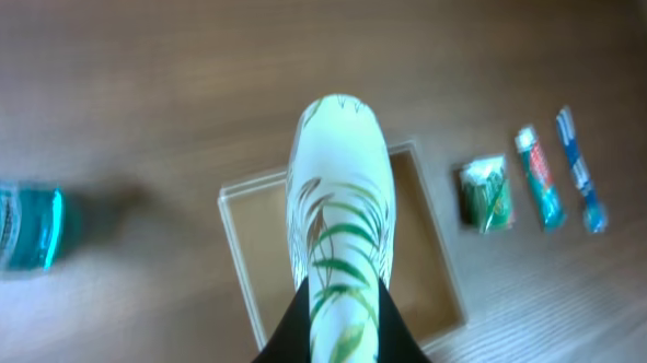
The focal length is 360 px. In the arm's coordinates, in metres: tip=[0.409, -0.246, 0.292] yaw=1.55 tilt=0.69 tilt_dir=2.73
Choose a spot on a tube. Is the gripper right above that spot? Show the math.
Tube: at (337, 188)
Where the gripper would land: (342, 292)
Error right in the picture ≈ 0.003 m
Error up in the picture ≈ 0.030 m
Picture right, in the arm's axes = (cos(yaw), sin(yaw)) = (cos(1.55), sin(1.55)) = (0.021, 1.000)
Picture up, in the arm's axes = (-sin(yaw), cos(yaw)) = (-1.000, 0.021)
Move = error right × picture right + error up × picture up = 0.003 × (0.021, 1.000) + 0.030 × (-1.000, 0.021) = (-0.030, 0.004) m
Goal = tip + move = (0.409, -0.246) + (-0.030, 0.004) = (0.379, -0.242) m
Length of the move = √((-0.030)² + 0.004²) = 0.030 m
Lined up (within 0.02 m)? 0.030 ≥ 0.02, so no
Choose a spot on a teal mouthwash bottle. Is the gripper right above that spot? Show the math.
Teal mouthwash bottle: at (22, 226)
Where the gripper would land: (342, 292)
Error right in the picture ≈ -0.185 m
Error up in the picture ≈ 0.016 m
Picture right, in the arm's axes = (cos(yaw), sin(yaw)) = (cos(1.55), sin(1.55)) = (0.021, 1.000)
Picture up, in the arm's axes = (-sin(yaw), cos(yaw)) = (-1.000, 0.021)
Move = error right × picture right + error up × picture up = -0.185 × (0.021, 1.000) + 0.016 × (-1.000, 0.021) = (-0.020, -0.185) m
Goal = tip + move = (0.409, -0.246) + (-0.020, -0.185) = (0.389, -0.431) m
Length of the move = √((-0.020)² + (-0.185)²) = 0.186 m
Lined up (within 0.02 m)? 0.186 ≥ 0.02, so no
